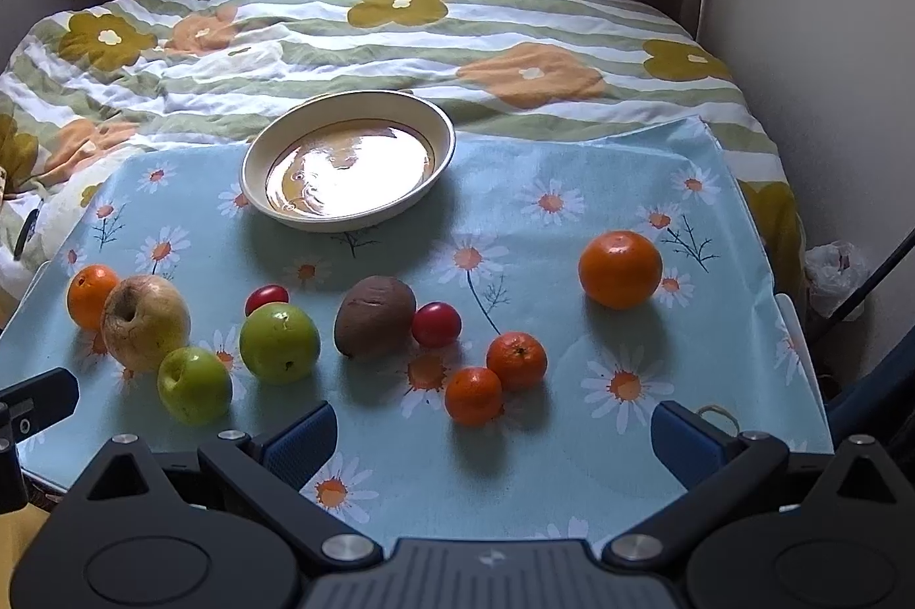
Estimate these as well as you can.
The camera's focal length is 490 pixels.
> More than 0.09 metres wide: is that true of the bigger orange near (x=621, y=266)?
no
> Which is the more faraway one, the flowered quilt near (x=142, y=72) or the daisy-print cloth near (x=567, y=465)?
The flowered quilt is further.
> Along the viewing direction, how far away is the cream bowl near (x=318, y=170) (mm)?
438 millimetres.
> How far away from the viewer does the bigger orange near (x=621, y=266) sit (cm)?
That's 33.1 centimetres.
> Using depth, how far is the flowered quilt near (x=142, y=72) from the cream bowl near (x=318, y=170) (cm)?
roughly 99.2 centimetres
